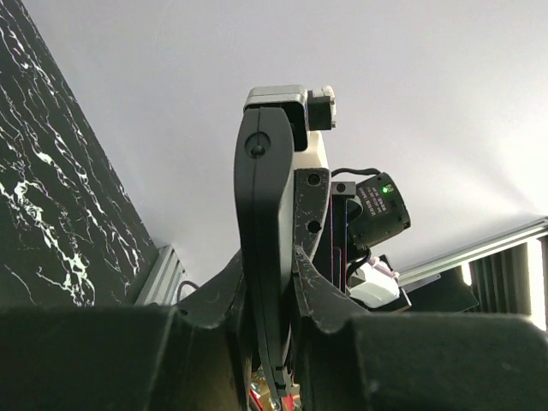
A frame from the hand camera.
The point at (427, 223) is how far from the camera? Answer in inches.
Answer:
33 inches
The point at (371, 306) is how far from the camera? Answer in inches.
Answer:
20 inches
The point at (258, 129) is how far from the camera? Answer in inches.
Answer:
3 inches
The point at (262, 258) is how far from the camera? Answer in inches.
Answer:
3 inches
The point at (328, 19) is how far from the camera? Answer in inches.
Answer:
25 inches
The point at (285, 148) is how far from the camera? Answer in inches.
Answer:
3 inches
